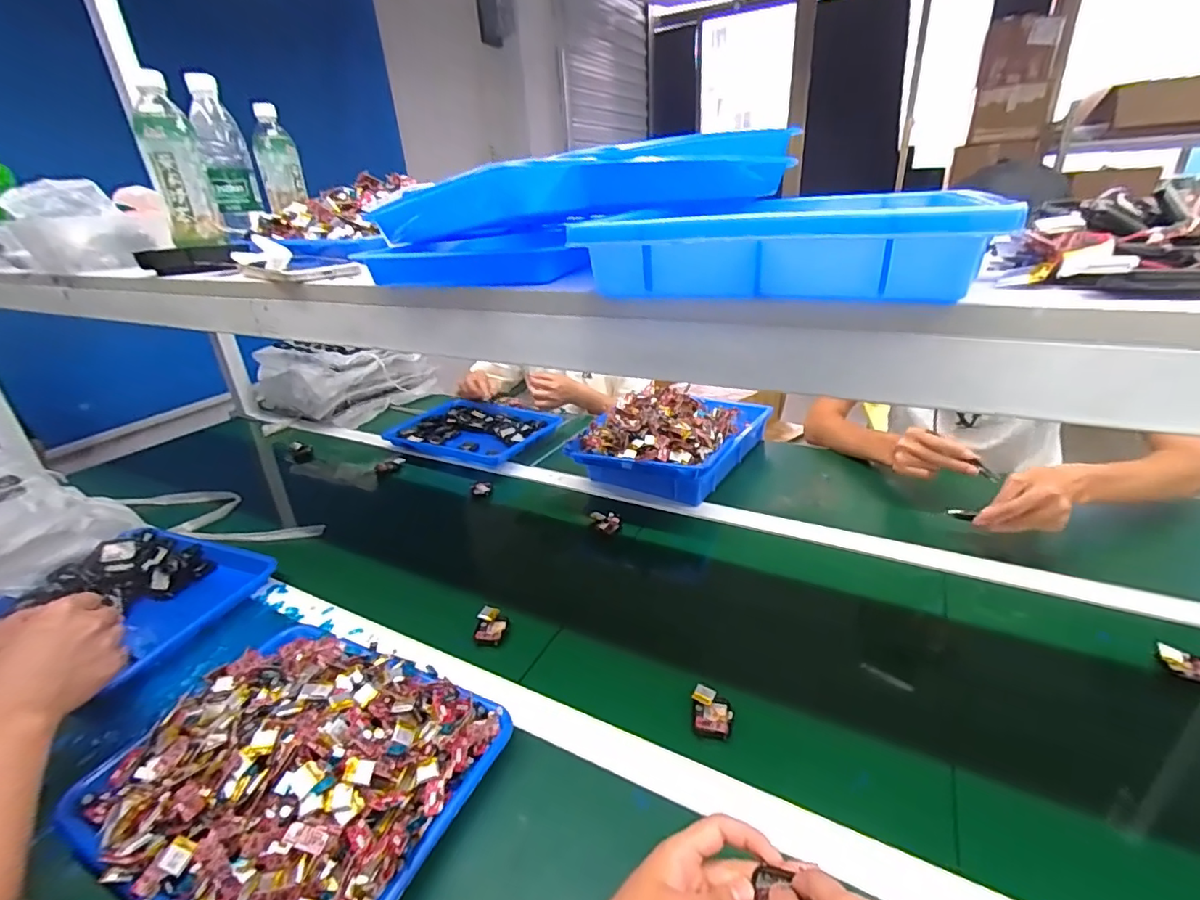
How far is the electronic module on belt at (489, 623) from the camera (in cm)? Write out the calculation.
Edge pixels: (491, 606), (491, 646)
Physical span ≈ 4.9 cm
Span in pixels = 646 − 606 = 40 px
Focal length ≈ 540 px
Distance = focal length × physical span ÷ span in pixels = 540 × 4.9 ÷ 40 = 66.2 cm
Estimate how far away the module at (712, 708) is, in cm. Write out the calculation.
Edge pixels: (709, 687), (709, 738)
Physical span ≈ 5.1 cm
Span in pixels = 738 − 687 = 51 px
Distance = focal length × physical span ÷ span in pixels = 540 × 5.1 ÷ 51 = 54.0 cm
